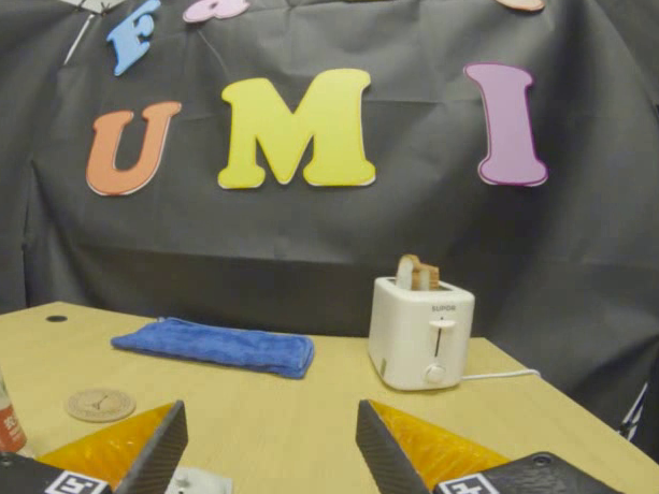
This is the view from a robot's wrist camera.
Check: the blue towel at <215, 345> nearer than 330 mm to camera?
No
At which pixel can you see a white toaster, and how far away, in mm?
<421, 332>, 445 mm
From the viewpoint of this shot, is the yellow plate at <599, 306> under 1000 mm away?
Not in frame
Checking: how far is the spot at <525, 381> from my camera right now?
Approximately 459 mm
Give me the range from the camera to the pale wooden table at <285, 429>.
Approximately 348 mm
